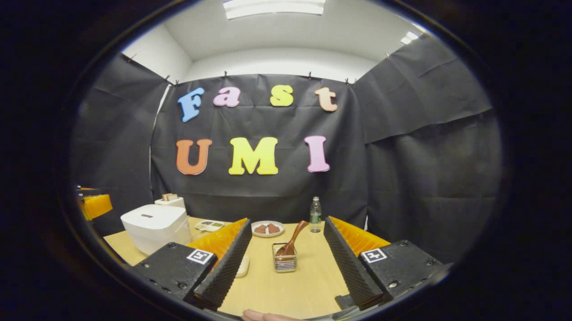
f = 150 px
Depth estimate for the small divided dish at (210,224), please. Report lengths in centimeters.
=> 70
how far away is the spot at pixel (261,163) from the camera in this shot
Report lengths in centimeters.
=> 100
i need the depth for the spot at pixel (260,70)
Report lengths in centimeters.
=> 109
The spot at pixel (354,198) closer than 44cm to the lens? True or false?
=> false
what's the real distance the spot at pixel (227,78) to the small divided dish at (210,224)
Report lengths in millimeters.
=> 1328
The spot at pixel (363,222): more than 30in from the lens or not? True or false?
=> true
